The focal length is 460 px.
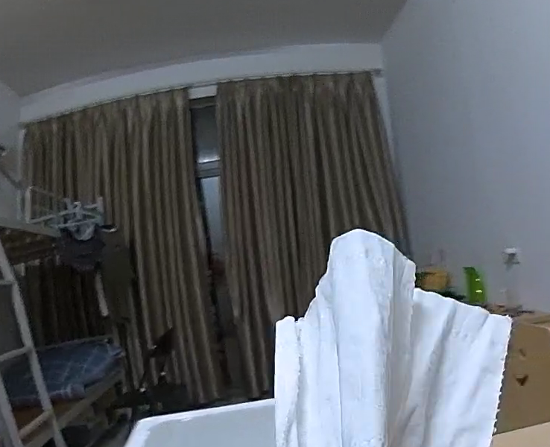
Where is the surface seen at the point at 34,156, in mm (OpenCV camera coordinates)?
(-2214, -759, 3828)

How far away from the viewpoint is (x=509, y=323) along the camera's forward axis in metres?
0.160

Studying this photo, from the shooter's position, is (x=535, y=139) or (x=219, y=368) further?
(x=219, y=368)

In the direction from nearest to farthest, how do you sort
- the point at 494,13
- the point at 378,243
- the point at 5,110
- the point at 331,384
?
1. the point at 331,384
2. the point at 378,243
3. the point at 494,13
4. the point at 5,110

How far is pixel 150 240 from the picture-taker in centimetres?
375.0

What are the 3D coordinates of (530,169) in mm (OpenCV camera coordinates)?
(1150, -313, 1906)

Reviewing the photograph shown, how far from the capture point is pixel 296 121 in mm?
3917

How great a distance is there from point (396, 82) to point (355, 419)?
155.71 inches

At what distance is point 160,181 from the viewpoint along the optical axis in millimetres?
3819

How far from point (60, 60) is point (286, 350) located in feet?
13.809

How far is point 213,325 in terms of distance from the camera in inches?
147.83

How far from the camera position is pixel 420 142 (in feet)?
10.901

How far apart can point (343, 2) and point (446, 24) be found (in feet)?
3.332

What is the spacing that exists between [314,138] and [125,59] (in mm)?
1869

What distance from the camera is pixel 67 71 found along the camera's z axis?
12.350ft

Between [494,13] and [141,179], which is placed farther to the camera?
[141,179]

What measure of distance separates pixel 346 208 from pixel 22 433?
9.769ft

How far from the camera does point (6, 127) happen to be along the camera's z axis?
3.642m

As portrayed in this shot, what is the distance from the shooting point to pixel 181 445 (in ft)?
1.348

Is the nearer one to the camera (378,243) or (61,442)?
(378,243)

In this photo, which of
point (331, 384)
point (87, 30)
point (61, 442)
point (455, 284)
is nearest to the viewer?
point (331, 384)

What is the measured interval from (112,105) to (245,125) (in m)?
1.233

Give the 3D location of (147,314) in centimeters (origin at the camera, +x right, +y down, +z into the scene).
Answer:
(-106.2, 69.2, 366.2)
